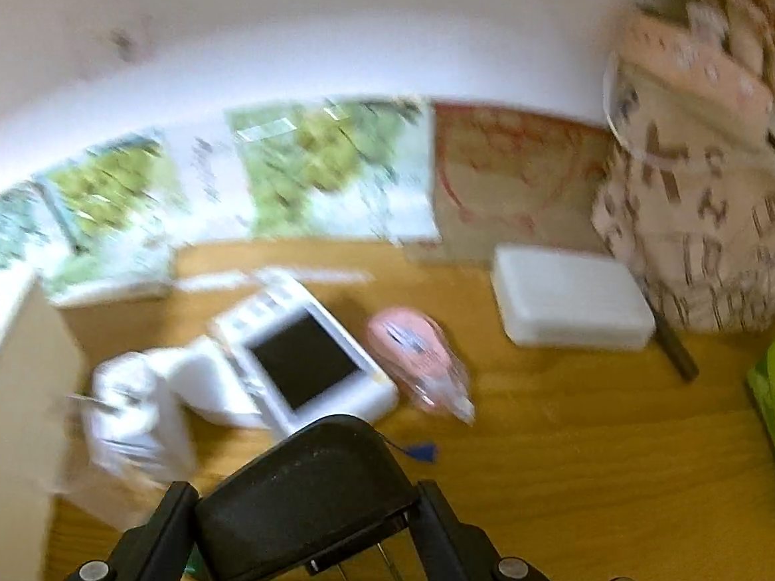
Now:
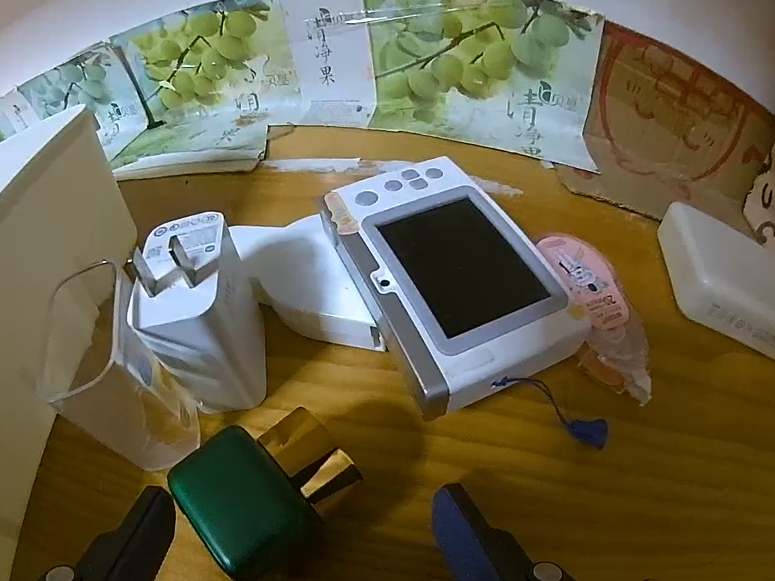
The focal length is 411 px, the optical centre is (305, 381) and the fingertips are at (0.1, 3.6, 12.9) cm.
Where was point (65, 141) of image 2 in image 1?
[25, 303]
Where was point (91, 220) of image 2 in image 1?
[52, 360]
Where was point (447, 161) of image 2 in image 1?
[295, 282]
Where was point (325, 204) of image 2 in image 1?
[212, 332]
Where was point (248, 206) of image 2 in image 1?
[164, 325]
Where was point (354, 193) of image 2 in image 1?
[230, 322]
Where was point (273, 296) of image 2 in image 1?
[190, 403]
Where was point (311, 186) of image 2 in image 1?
[207, 304]
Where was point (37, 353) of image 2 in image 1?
[34, 462]
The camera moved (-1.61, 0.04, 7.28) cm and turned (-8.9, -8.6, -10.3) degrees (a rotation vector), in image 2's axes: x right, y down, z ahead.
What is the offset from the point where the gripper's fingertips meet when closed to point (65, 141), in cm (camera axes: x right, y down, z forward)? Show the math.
In image 1: (25, 303)
Lens distortion: too large to triangulate
Depth ≈ 13.6 cm
Right of the camera ≈ -10.7 cm
Down from the camera ≈ -10.7 cm
Offset = (right, down, depth) - fingertips = (-10.7, -10.7, 13.6) - (0.1, 3.6, 12.9) = (-10.8, -14.3, 0.7) cm
Between the fingers? no
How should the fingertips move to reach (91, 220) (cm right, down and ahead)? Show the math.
In image 1: (52, 360)
Lens distortion: too large to triangulate
Depth ≈ 16.9 cm
Right of the camera ≈ -10.4 cm
Down from the camera ≈ -7.8 cm
Offset = (right, down, depth) - fingertips = (-10.4, -7.8, 16.9) - (0.1, 3.6, 12.9) = (-10.5, -11.4, 4.0) cm
Between the fingers? no
